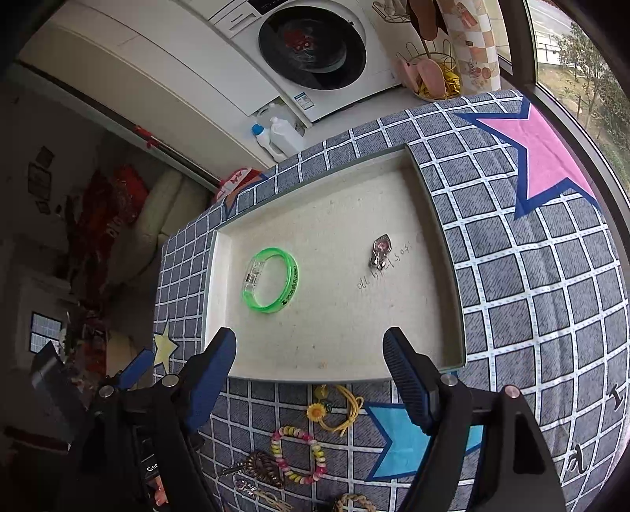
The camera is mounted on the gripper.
From this vantage point, how far off is pixel 501,285?
roughly 6.0 inches
How far back from the lens is the charm near 379,252?
roughly 8.6 inches
Say the depth of pixel 351,394.
roughly 7.4 inches
How far from the camera would you say pixel 482,363 is?
roughly 5.7 inches
How far back from the lens is pixel 230,145?
roughly 40.1 inches
Guess how far pixel 477,434 is from the lens.
roughly 4.9 inches
Which has the larger depth value, pixel 297,168 or pixel 121,197?
pixel 121,197
